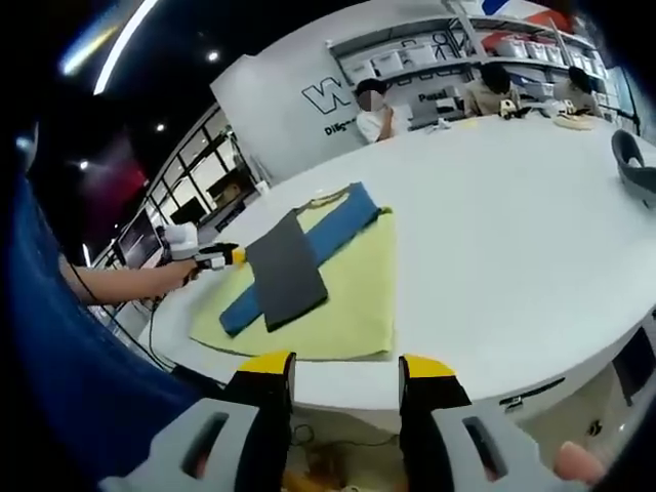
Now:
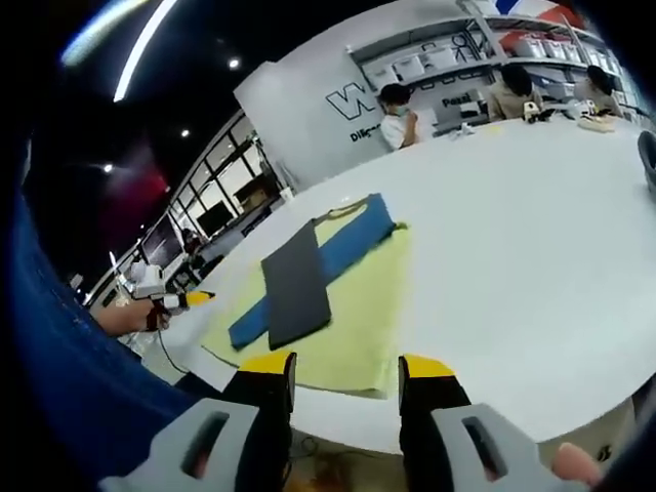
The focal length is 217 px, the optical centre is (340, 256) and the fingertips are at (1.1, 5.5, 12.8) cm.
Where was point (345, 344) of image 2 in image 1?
[343, 319]
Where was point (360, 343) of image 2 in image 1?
[357, 317]
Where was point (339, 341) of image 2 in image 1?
[337, 316]
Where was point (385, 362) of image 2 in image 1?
[383, 332]
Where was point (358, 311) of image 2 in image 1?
[351, 289]
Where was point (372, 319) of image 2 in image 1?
[366, 296]
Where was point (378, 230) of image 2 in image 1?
[364, 215]
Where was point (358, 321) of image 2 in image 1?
[352, 298]
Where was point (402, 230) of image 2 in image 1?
[387, 214]
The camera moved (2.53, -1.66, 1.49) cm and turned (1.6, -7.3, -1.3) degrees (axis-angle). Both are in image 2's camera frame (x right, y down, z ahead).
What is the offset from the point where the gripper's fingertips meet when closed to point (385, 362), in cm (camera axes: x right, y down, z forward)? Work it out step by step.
Match in image 1: (383, 332)
Lens distortion: too large to triangulate
Depth by eye ≈ 15.7 cm
Right of the camera ≈ 3.6 cm
Down from the camera ≈ 8.5 cm
Offset = (right, down, depth) - fingertips = (3.6, 8.5, 15.7) - (1.1, 5.5, 12.8) = (2.5, 3.0, 2.9) cm
Would the fingertips close on that exact spot? no
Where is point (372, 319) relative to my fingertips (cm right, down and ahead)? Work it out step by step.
Match in image 1: (366, 296)
Lens distortion: small
With the camera's turn undone = (366, 296) rotated by (-1.6, 7.3, 1.3) degrees = (394, 304)
Disparity in x = 394 - 372 = 22 px
Pixels from centre = 394 - 340 = 54 px
Depth = (focal length · move right - pixels from centre · move ahead) / disparity = (217 · 2.53 - 54 · 1.49) / 22 = (549.01 - 80.46) / 22 = 468.55 / 22 = 21.3 cm
Right of the camera ≈ 3.2 cm
Down from the camera ≈ 6.4 cm
Offset = (right, down, depth) - fingertips = (3.2, 6.4, 21.3) - (1.1, 5.5, 12.8) = (2.1, 0.9, 8.5) cm
Would the fingertips close on that exact spot? no
